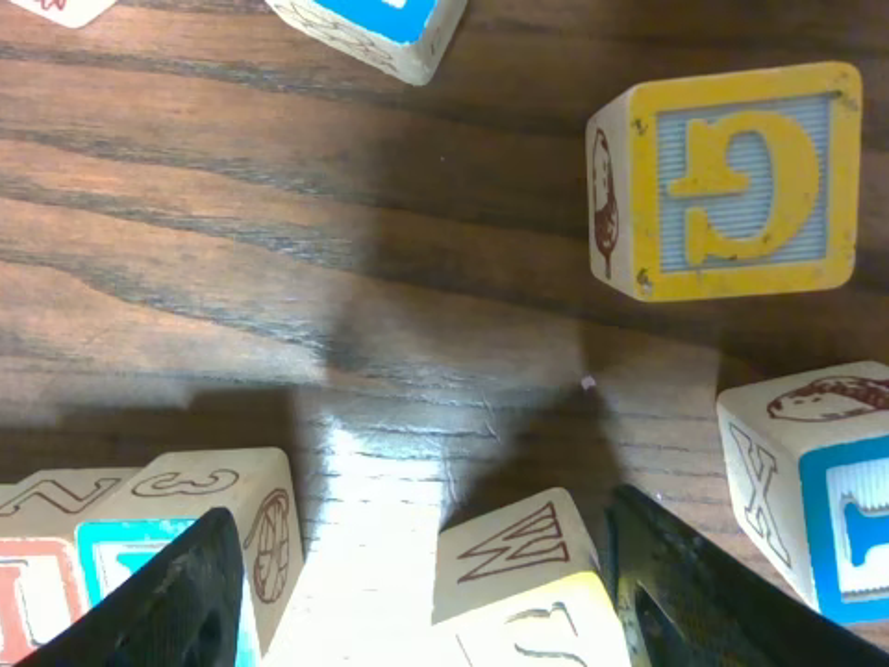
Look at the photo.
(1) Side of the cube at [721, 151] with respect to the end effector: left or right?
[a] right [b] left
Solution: a
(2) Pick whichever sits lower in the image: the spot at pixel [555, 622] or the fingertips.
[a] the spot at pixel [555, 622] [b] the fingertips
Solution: a
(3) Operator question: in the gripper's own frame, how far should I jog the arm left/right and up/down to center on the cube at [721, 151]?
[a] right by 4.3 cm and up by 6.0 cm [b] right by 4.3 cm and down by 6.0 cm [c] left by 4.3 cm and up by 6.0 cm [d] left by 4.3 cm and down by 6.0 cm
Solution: a
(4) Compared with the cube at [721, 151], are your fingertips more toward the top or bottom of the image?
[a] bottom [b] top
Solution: a
